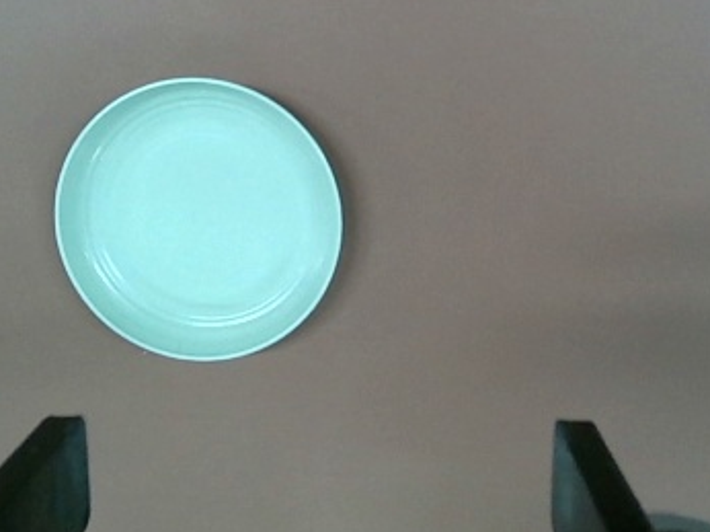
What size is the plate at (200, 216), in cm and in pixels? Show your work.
Actual span ≈ 19.8 cm
Opposite edges: (56, 219), (341, 219)
Span in pixels = 341 - 56 = 285 px
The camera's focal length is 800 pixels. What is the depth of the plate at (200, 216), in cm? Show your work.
Depth = focal length * actual span / span in pixels = 800 * 19.8 / 285 = 55.6 cm
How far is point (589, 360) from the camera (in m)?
0.578
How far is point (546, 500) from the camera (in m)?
0.595
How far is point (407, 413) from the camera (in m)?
0.587
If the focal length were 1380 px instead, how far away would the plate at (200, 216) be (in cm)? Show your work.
Depth = focal length * actual span / span in pixels = 1380 * 19.8 / 285 = 95.9 cm
